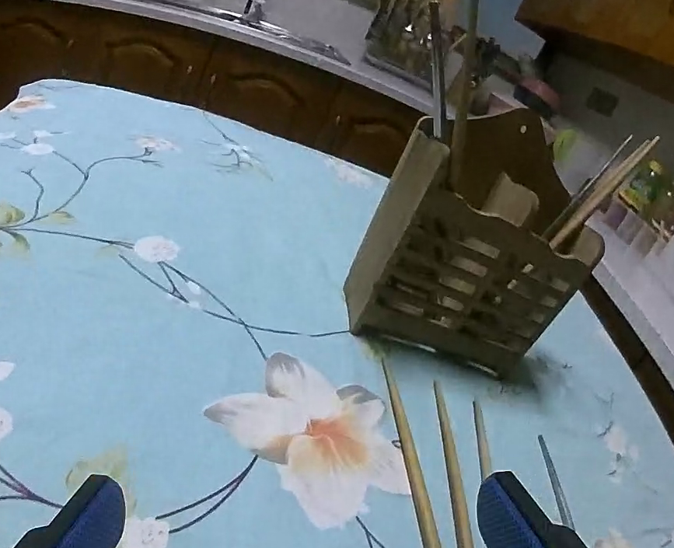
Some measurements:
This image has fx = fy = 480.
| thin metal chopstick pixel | column 557, row 489 |
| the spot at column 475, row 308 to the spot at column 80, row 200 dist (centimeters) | 29.5 |
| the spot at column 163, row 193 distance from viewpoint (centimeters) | 37.1 |
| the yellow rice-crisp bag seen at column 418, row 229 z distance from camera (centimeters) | No yellow rice-crisp bag visible. |
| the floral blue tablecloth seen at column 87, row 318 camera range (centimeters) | 23.1 |
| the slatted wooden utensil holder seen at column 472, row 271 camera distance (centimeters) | 30.7 |
